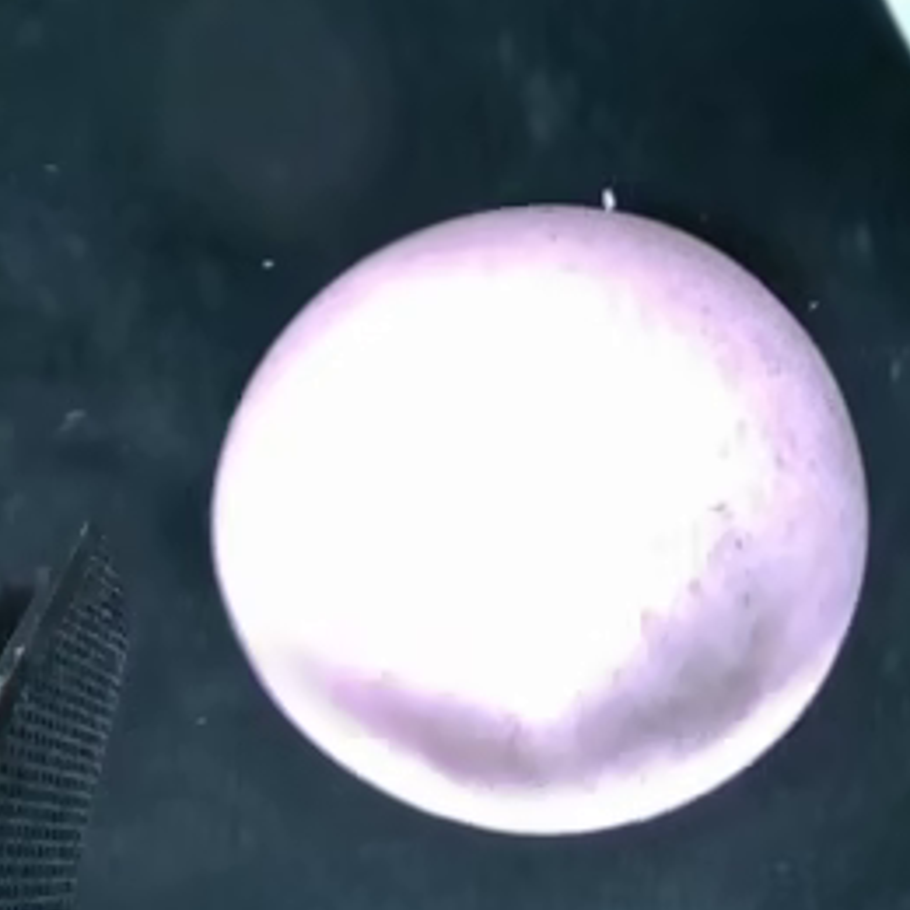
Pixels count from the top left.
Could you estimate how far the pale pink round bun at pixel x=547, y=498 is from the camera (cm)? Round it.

10 cm

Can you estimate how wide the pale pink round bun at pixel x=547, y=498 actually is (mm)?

64 mm

